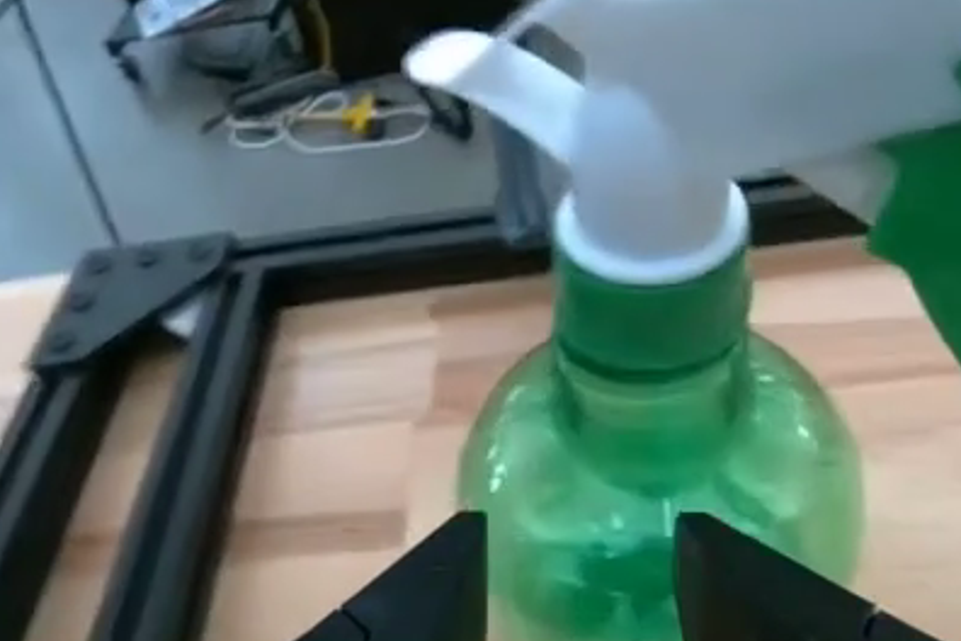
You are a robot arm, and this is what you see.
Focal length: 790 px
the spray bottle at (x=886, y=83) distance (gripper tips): 6.7 cm.
